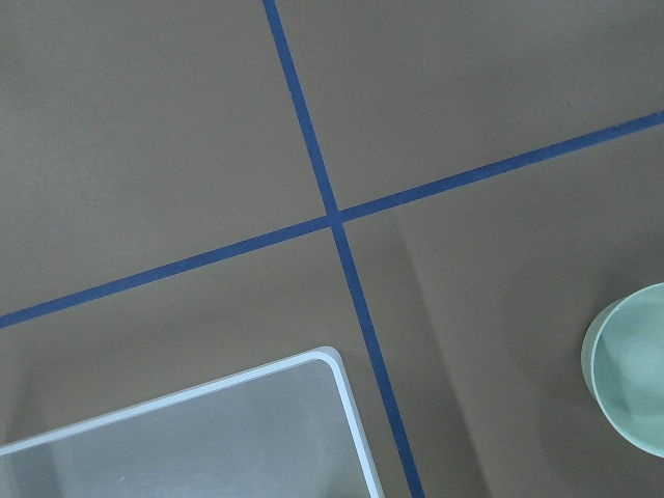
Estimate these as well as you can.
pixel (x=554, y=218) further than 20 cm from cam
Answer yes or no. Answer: Yes
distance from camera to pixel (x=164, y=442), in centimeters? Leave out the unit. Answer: 39.6
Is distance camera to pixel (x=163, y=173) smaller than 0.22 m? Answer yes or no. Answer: No
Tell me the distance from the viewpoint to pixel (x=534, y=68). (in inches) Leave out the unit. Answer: 15.4
